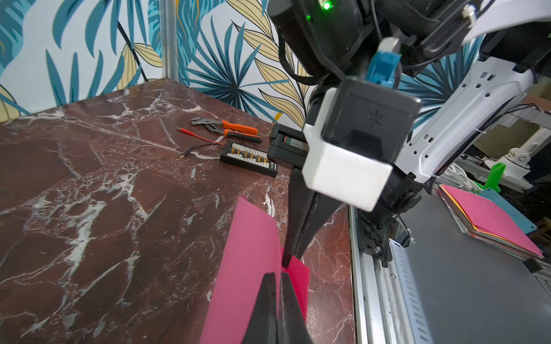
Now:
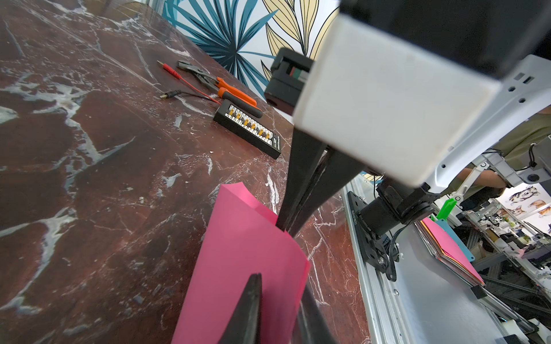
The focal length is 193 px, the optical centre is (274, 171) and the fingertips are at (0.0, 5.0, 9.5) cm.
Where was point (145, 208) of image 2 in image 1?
[175, 242]
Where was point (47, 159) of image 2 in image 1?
[122, 225]
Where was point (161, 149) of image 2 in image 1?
[182, 199]
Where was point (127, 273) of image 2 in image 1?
[167, 282]
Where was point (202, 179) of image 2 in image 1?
[211, 213]
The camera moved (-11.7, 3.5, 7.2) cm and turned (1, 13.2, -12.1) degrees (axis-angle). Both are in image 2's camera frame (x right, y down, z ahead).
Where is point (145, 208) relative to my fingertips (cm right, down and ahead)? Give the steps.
Same point in image 1: (175, 242)
Lens distortion: small
Without the rotation = (175, 242) rotated by (-1, -13.2, 12.1) degrees = (93, 227)
Disparity in x = 93 − 145 = -52 px
Pixels from centre = 93 − 274 = -181 px
Depth = (focal length × move right − pixels from centre × move ahead) ÷ disparity = (193 × (-11.7) − (-181) × 7.2) ÷ (-52) = (-2258.1 − (-1303.2)) ÷ (-52) = -954.9 ÷ (-52) = 18.4 cm
Right of the camera = (x − centre x) × depth ÷ focal length = (145 − 274) × 18.4 ÷ 193 = -12.3 cm
Down from the camera = (y − centre y) × depth ÷ focal length = (208 − 171) × 18.4 ÷ 193 = 3.5 cm
From the fingertips = (right, down, depth) − fingertips = (-12.3, 3.5, 18.4) − (0.0, 5.0, 9.5) = (-12.3, -1.5, 8.9) cm
Between the fingers? no
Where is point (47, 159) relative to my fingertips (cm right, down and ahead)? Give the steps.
Same point in image 1: (122, 225)
Lens distortion: small, but non-square pixels can throw off triangulation
Depth ≈ 16.1 cm
Right of the camera ≈ -19.1 cm
Down from the camera ≈ -0.9 cm
From the fingertips = (right, down, depth) − fingertips = (-19.1, -0.9, 16.1) − (0.0, 5.0, 9.5) = (-19.1, -5.9, 6.6) cm
Between the fingers? no
